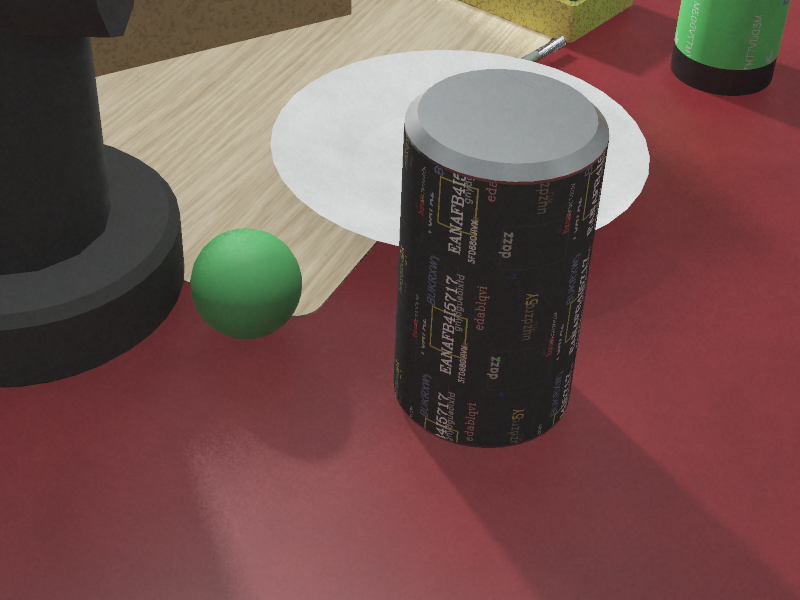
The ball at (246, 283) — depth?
49.8 cm.
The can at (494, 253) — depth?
42.7 cm.
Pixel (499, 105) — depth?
43.6 cm.
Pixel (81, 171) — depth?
49.3 cm.
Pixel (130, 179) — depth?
54.8 cm.
